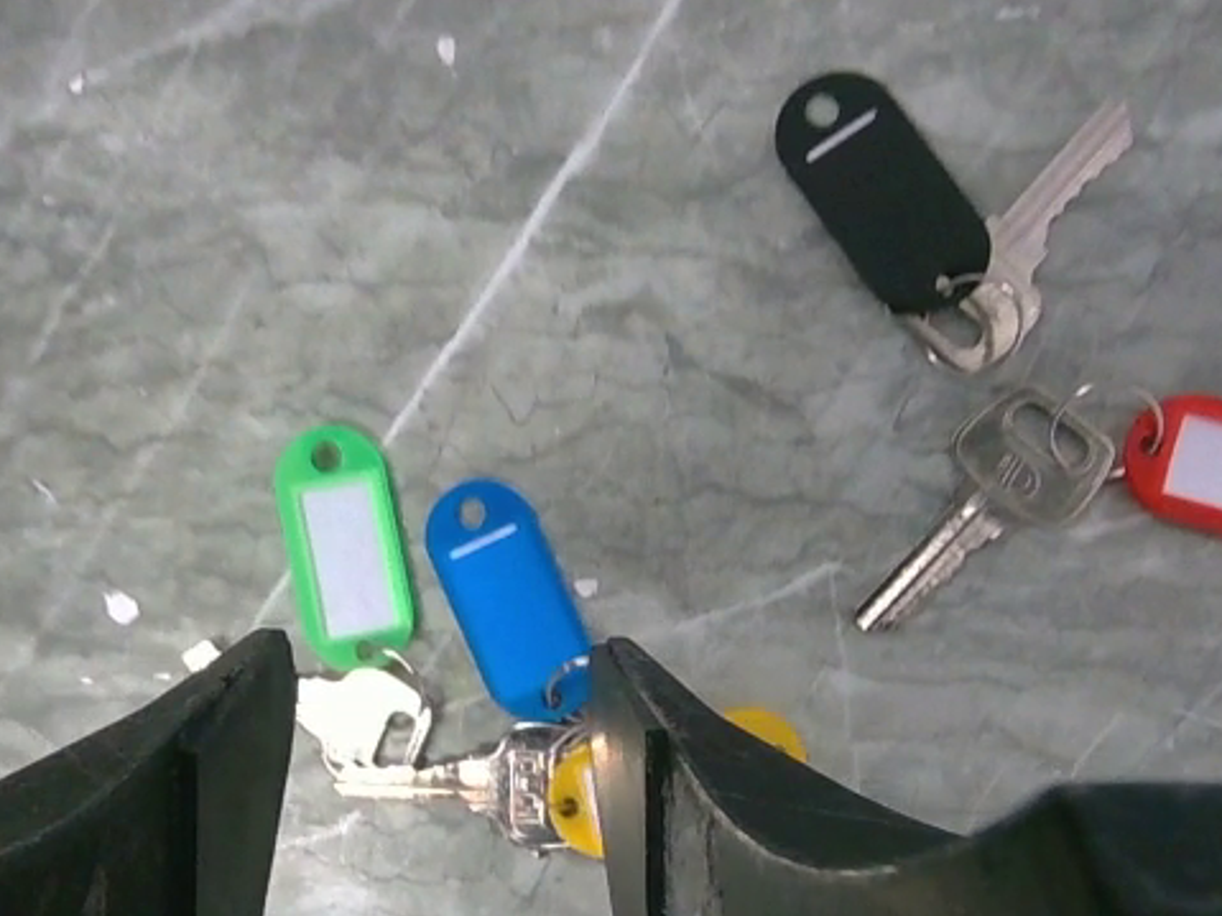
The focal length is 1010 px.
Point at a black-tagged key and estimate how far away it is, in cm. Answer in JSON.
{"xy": [883, 156], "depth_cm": 17.9}
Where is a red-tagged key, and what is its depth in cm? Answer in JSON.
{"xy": [1213, 468], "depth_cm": 17.0}
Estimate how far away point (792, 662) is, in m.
0.188
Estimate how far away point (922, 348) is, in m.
0.182
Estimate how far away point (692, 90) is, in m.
0.188
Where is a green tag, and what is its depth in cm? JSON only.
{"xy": [340, 539], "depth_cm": 19.9}
